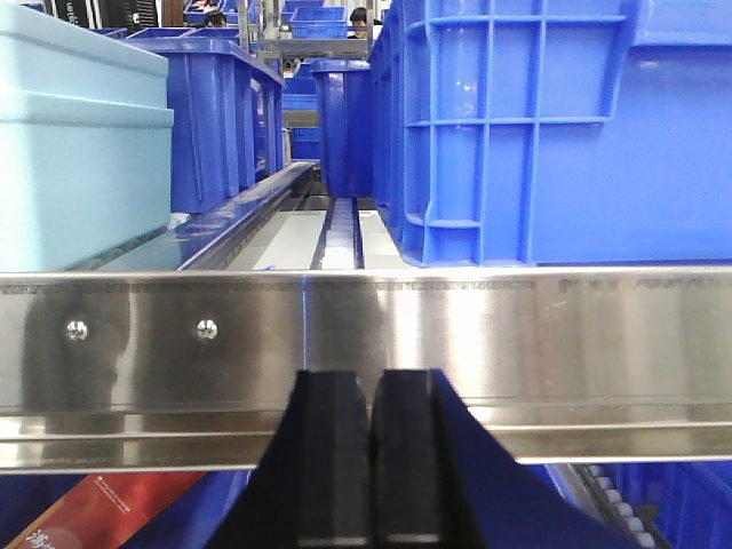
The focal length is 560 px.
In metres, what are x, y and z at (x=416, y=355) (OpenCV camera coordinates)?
(0.024, 0.047, 0.265)

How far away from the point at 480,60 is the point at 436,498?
0.263m

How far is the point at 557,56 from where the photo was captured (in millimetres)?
298

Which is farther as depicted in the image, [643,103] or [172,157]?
[172,157]

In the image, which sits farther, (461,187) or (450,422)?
(461,187)

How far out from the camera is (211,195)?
1.912 ft

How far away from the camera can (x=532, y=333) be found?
0.265 m

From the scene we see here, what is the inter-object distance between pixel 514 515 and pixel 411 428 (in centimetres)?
2.8

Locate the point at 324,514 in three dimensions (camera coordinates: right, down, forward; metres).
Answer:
(-0.005, 0.033, 0.072)

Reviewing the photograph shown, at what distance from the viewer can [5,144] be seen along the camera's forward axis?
0.966ft

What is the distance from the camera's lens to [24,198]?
30.4 centimetres

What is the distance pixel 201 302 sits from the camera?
256 mm

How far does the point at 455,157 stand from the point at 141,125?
0.258 metres

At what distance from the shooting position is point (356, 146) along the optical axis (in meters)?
0.730

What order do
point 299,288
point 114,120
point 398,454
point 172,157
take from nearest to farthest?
1. point 398,454
2. point 299,288
3. point 114,120
4. point 172,157

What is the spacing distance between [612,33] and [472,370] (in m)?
0.189

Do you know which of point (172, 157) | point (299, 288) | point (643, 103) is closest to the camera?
point (299, 288)

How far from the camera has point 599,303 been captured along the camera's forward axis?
0.863 feet

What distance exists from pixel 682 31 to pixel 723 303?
13.8 centimetres

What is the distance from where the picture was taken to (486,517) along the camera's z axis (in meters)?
0.067

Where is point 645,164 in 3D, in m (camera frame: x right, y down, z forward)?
(0.155, -0.051, 0.315)

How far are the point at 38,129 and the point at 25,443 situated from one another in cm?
16.2

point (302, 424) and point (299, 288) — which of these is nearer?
point (302, 424)
